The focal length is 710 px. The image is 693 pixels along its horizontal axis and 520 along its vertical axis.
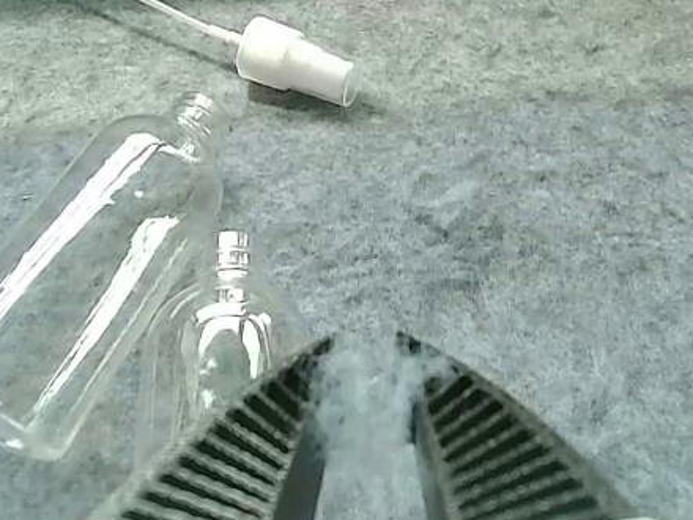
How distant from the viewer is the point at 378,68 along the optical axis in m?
0.271

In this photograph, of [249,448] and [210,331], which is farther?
[210,331]

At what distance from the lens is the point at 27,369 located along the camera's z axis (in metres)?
0.172

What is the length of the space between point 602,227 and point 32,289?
16.8cm

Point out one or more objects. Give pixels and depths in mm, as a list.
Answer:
- grey carpet (594, 256): 222 mm
- larger uncapped bottle (74, 279): 182 mm
- small uncapped bottle (219, 333): 184 mm

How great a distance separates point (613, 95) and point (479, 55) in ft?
0.175

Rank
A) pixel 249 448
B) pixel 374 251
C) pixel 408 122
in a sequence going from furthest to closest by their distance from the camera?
pixel 408 122
pixel 374 251
pixel 249 448

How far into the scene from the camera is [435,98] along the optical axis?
0.859 feet

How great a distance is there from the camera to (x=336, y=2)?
0.963ft

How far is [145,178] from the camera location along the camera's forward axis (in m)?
0.199

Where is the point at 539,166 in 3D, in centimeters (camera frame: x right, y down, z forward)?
(6.7, -3.3, 24.3)

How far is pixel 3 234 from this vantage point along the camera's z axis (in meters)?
0.230

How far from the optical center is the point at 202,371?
0.657 feet

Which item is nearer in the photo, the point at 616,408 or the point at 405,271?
the point at 616,408

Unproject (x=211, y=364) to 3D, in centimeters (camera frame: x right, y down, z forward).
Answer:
(-3.7, 2.9, 19.8)

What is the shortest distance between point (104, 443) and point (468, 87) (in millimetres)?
173

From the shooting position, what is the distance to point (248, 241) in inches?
8.93

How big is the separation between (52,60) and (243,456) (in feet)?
0.733
